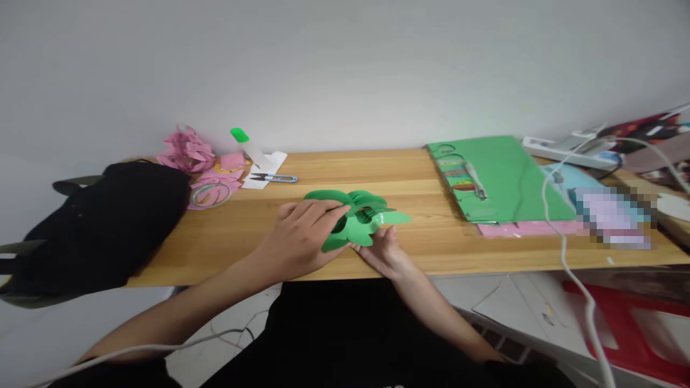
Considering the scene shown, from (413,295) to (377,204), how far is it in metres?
0.173

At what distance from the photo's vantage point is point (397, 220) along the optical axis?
0.281m

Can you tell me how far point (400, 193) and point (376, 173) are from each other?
87mm

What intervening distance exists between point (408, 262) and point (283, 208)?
0.198m

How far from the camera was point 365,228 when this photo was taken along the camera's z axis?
0.860 ft

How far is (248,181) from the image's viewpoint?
40.3 cm

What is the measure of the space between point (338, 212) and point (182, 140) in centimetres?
40.7

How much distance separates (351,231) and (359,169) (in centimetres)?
23.8

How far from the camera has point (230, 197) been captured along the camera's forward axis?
0.378 metres

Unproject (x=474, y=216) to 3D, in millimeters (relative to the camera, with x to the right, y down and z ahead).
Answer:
(250, 56, 324)

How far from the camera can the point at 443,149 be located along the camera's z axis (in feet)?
1.453

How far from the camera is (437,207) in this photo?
1.183 feet

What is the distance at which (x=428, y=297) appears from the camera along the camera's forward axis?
0.231m

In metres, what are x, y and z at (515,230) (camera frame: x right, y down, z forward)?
(0.324, 0.089, 0.320)

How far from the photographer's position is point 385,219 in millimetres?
278

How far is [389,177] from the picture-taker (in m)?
0.408

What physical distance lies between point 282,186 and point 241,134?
0.154 m

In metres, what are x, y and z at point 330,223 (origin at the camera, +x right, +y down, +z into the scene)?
(-0.013, 0.042, 0.187)
